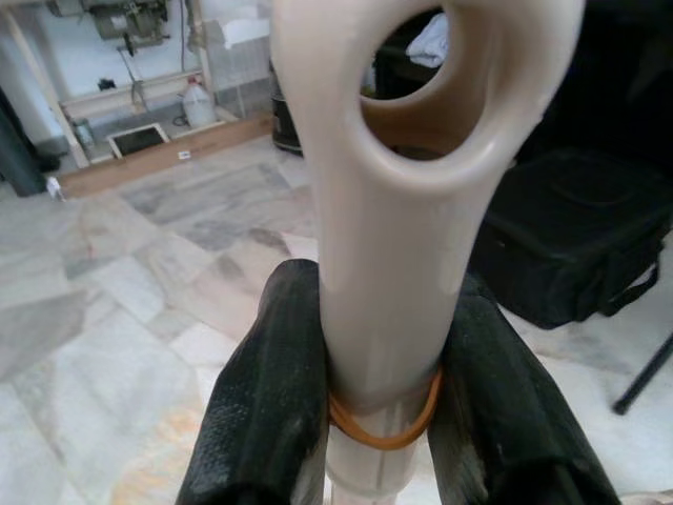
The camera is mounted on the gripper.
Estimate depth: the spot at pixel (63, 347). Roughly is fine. 1.08 m.
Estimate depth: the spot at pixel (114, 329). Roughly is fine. 1.12 m.
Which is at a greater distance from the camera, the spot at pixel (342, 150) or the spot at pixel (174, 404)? The spot at pixel (174, 404).
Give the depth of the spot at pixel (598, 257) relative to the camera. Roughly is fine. 0.88 m.
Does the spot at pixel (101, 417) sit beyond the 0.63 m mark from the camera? Yes.
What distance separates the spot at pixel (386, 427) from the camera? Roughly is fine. 0.08 m.
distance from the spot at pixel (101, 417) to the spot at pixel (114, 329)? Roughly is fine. 0.26 m.
